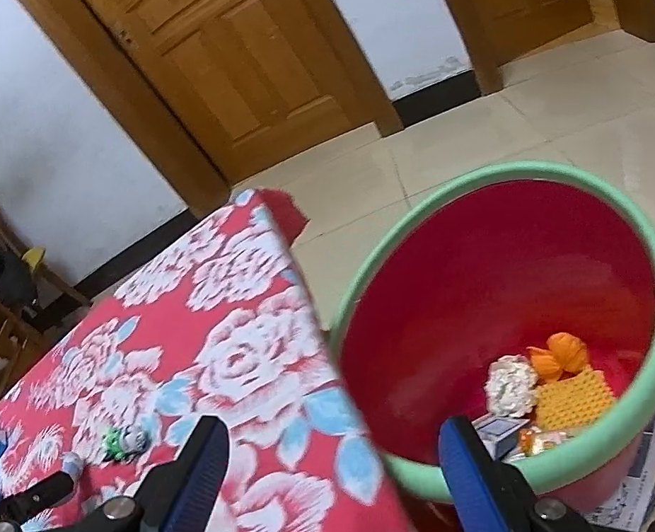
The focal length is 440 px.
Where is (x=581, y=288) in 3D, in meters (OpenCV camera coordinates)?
(0.227, 0.015, 0.341)

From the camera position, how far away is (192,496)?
0.082 meters

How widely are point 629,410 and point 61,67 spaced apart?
197.2 centimetres

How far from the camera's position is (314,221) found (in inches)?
59.62

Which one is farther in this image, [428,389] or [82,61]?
[82,61]

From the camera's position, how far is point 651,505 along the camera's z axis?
27.8 centimetres

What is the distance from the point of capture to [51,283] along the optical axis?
1.972 meters

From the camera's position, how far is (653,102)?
1.068m

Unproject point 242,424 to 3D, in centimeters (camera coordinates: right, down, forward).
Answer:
(-5.1, 9.4, 24.4)

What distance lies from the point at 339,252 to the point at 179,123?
1141mm

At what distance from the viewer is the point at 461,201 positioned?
1.116ft

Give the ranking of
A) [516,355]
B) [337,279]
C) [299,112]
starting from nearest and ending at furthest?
[516,355]
[337,279]
[299,112]

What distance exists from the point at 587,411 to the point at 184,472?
1.344ft

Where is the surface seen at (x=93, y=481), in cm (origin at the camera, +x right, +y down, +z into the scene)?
(-18.9, 16.6, 27.9)

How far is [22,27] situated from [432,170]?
5.688 ft

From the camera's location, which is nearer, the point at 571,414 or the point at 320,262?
the point at 571,414

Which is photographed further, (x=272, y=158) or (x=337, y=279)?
(x=272, y=158)

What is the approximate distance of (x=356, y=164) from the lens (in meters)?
1.654

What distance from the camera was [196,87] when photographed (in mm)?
1795

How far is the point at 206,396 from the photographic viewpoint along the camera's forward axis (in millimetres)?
280

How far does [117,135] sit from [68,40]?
48.8cm

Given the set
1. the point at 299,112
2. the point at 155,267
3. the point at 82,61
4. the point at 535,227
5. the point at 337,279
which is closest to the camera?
the point at 535,227

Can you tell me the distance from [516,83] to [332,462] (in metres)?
1.750
